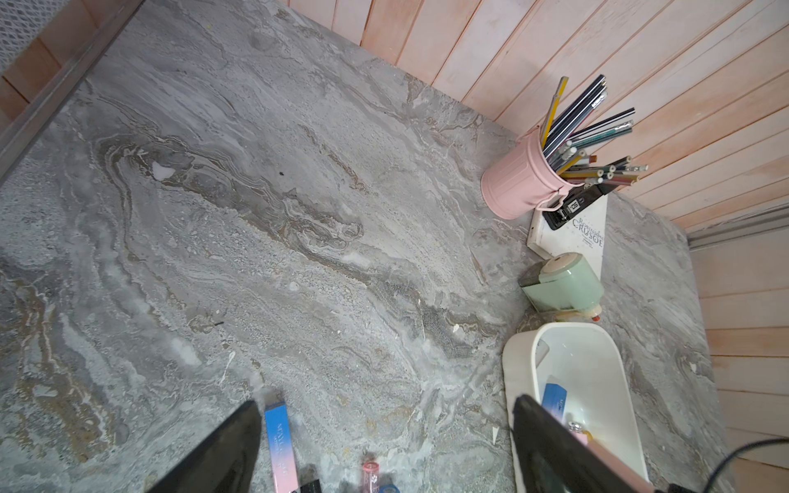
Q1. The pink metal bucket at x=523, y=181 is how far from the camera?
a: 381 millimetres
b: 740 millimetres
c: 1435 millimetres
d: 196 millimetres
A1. a: 381 millimetres

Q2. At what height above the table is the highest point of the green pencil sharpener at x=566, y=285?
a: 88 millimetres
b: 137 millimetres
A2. a: 88 millimetres

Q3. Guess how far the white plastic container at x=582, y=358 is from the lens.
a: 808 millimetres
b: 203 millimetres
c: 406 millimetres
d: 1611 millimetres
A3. c: 406 millimetres

